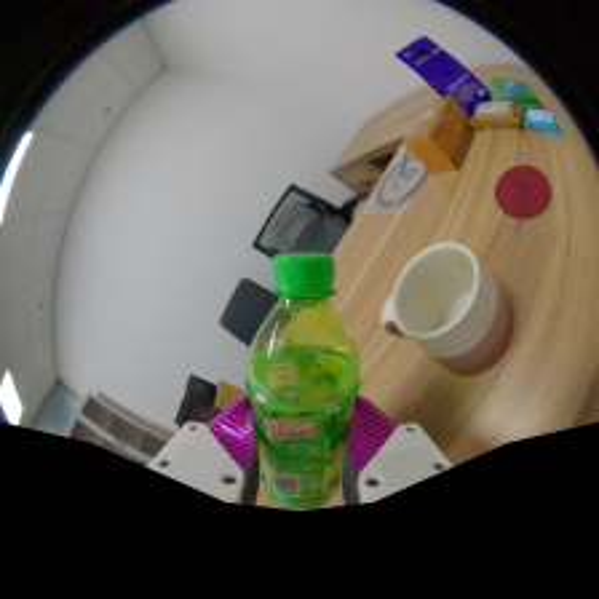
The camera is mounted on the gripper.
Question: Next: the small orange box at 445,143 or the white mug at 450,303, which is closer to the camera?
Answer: The white mug is nearer.

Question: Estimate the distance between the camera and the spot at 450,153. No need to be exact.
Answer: It's 0.24 m away.

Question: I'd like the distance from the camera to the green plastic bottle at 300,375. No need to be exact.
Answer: Its depth is about 0.09 m.

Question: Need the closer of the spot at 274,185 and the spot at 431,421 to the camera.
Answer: Should be the spot at 431,421.

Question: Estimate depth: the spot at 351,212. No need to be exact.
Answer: About 1.06 m from the camera.

